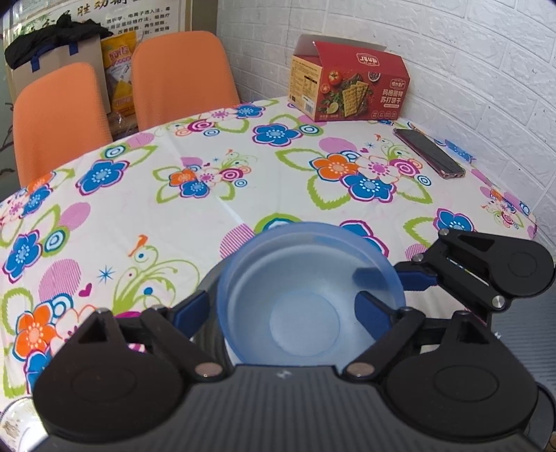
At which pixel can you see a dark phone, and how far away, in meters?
[429,153], 0.408 meters

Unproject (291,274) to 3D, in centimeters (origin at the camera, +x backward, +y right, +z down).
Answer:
(-15.6, 0.2, 2.6)

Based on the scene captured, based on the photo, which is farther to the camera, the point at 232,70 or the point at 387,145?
the point at 232,70

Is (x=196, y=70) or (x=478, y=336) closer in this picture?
(x=478, y=336)

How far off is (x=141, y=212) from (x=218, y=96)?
2.365 feet

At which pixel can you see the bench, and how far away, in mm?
(243,195), 292 mm

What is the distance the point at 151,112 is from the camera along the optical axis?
0.692 m

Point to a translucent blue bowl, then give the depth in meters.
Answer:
(306, 296), 0.159 meters

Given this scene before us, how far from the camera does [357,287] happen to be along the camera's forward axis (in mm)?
154

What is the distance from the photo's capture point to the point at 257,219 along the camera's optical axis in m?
0.267

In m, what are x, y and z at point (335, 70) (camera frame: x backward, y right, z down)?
(-0.379, 0.084, -0.278)

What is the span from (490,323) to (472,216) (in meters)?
0.302

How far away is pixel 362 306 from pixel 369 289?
2.4 centimetres

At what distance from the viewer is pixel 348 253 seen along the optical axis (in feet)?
0.501

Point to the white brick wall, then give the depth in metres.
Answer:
(469, 52), 0.319 metres

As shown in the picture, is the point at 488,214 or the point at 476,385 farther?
the point at 488,214

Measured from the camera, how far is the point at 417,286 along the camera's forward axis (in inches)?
5.49

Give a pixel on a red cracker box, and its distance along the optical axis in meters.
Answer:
[351,83], 0.409 meters

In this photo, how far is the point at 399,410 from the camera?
0.144 feet

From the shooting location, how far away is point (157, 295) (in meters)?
0.196

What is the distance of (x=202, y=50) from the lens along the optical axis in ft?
2.312

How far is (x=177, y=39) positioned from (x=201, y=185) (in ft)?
2.397
